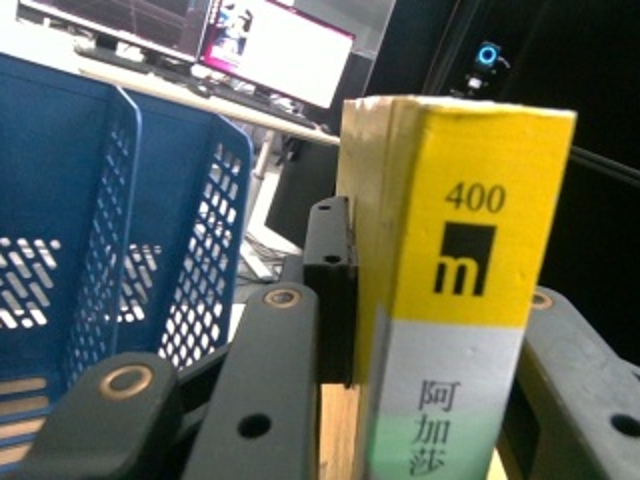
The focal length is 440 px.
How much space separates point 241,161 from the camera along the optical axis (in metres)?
0.347

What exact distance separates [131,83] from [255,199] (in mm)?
892

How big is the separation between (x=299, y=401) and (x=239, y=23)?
2.018 meters

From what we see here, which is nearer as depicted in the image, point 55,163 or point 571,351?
point 571,351

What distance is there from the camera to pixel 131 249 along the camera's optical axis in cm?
40.9

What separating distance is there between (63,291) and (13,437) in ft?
0.381

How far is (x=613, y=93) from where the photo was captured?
117.8 cm

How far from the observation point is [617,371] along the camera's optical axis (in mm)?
57

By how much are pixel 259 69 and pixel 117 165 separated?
69.11 inches

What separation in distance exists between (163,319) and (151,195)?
0.444 feet

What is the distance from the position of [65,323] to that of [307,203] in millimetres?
1835

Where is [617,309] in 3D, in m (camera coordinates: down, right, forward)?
(0.195, 0.839, 1.155)

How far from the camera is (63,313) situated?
400 mm

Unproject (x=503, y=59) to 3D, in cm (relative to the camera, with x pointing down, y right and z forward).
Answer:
(-61.8, 62.4, 142.8)

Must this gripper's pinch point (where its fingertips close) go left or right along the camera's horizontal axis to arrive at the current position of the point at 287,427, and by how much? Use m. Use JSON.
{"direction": "left", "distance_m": 0.018}

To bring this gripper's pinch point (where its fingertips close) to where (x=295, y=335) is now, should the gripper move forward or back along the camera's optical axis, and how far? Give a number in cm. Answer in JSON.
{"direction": "back", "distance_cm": 3.9}

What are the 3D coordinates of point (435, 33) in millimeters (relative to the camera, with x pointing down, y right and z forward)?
(-726, 404, 1487)

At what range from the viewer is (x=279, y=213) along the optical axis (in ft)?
7.896

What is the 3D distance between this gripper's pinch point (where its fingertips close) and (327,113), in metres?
2.037

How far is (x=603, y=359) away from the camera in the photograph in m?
0.060

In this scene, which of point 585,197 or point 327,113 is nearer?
point 585,197

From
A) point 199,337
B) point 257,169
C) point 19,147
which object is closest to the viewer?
point 19,147

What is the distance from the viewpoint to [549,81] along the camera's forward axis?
1.327m

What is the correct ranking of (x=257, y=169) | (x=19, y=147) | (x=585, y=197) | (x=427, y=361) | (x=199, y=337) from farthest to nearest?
(x=257, y=169)
(x=585, y=197)
(x=199, y=337)
(x=19, y=147)
(x=427, y=361)

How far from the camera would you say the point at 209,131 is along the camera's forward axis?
0.392 metres

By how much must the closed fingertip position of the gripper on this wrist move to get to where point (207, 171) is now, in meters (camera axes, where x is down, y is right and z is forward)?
(-0.057, -0.114, 0.291)

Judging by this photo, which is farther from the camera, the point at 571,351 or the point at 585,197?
the point at 585,197
